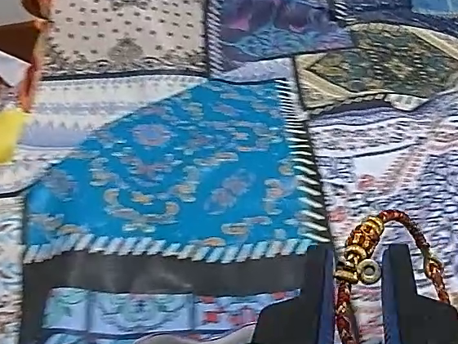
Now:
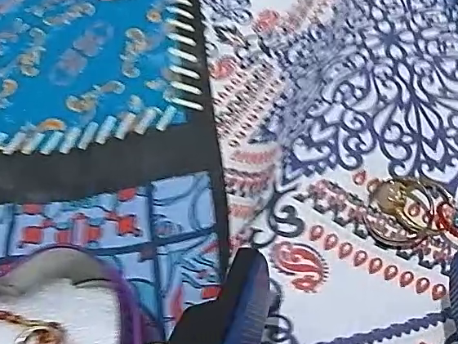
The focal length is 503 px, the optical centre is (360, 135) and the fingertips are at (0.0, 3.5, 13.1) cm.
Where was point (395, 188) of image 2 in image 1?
out of view
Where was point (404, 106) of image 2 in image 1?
out of view
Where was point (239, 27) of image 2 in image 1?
[347, 185]
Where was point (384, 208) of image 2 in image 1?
out of view
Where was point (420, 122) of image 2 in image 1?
out of view
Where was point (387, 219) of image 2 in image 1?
out of view
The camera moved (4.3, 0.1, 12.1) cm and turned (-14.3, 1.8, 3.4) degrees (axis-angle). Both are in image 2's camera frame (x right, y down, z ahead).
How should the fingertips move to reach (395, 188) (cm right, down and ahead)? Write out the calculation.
Match in image 1: out of view, so can't triangulate
Depth ≈ 16.4 cm
Right of the camera = (x − centre x) × depth / focal length = (395 − 360) × 16.4 / 503 = 1.1 cm
Down from the camera = (y − centre y) × depth / focal length = (188 − 135) × 16.4 / 503 = 1.7 cm
From the fingertips = (right, down, depth) − fingertips = (1.1, 1.7, 16.4) − (0.0, 3.5, 13.1) = (1.1, -1.8, 3.3) cm
Between the fingers? no
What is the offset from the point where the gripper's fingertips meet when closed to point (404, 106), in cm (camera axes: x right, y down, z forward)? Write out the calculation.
Match in image 1: out of view, so can't triangulate
Depth ≈ 18.2 cm
Right of the camera = (x − centre x) × depth / focal length = (404 − 360) × 18.2 / 503 = 1.6 cm
Down from the camera = (y − centre y) × depth / focal length = (106 − 135) × 18.2 / 503 = -1.0 cm
From the fingertips = (right, down, depth) − fingertips = (1.6, -1.0, 18.2) − (0.0, 3.5, 13.1) = (1.6, -4.5, 5.1) cm
Between the fingers? no
